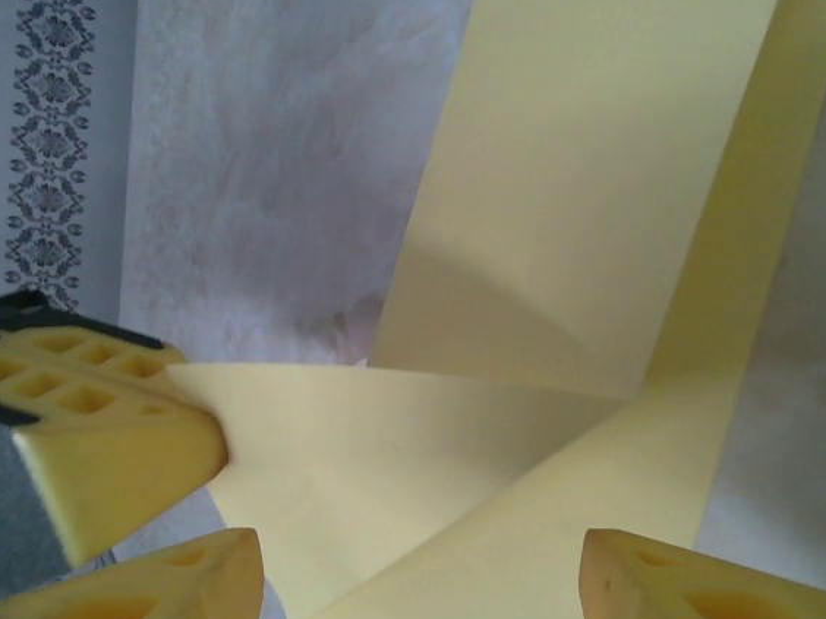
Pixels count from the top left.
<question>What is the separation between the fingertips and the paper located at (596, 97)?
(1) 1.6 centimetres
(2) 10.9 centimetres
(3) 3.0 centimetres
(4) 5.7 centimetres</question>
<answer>(2)</answer>
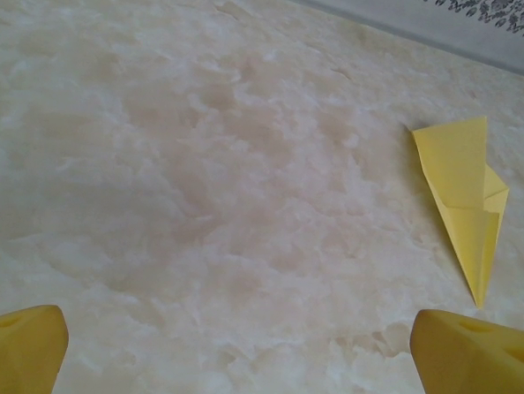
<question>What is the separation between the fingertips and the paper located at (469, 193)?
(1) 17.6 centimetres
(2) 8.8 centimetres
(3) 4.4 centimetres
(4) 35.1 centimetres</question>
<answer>(4)</answer>
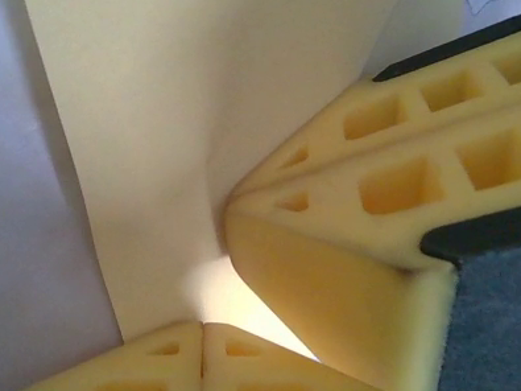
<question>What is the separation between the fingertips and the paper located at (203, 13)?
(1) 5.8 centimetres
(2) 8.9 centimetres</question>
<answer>(1)</answer>
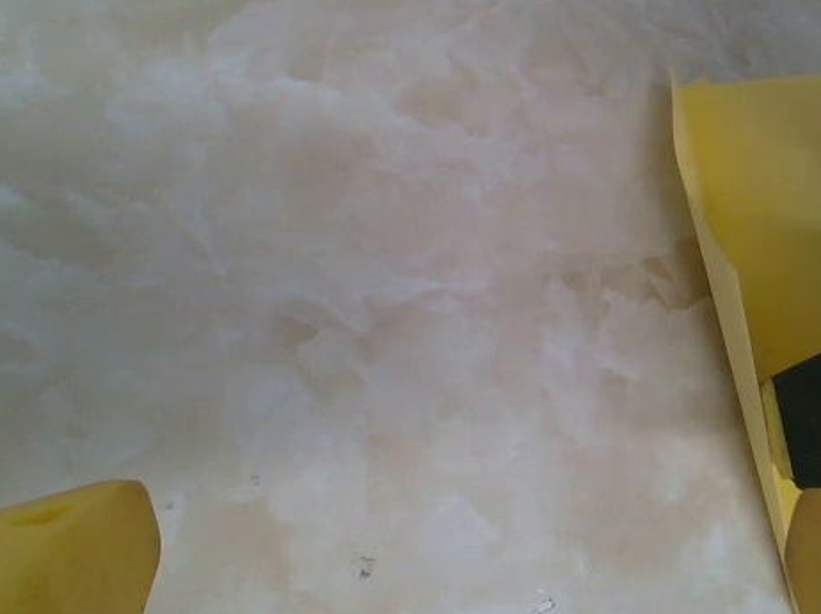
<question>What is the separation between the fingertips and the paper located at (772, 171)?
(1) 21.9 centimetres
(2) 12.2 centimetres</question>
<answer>(1)</answer>
